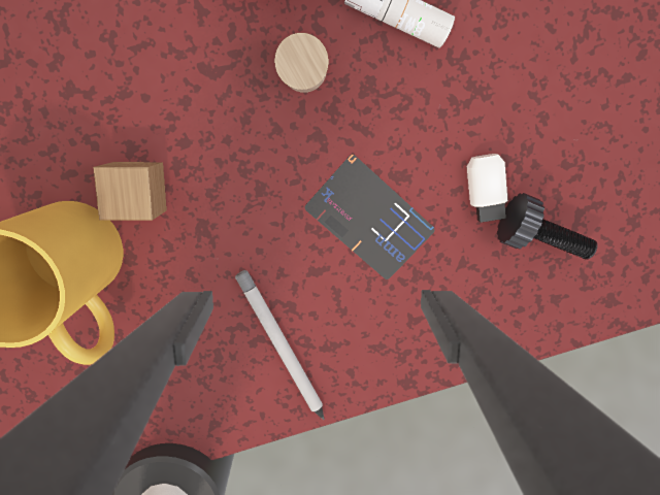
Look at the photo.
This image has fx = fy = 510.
Operator: Please compare the pen @ (279, 341) and the cube @ (130, 190) and say which is nearer to the camera.
Robot: cube
Operator: Please compare the mug @ (75, 266) and the card @ (369, 217) and say which is nearer to the camera.
Robot: mug
Operator: Please compare the cylinder @ (301, 62) and the plug @ (488, 187) and say which is nearer to the camera.
Robot: cylinder
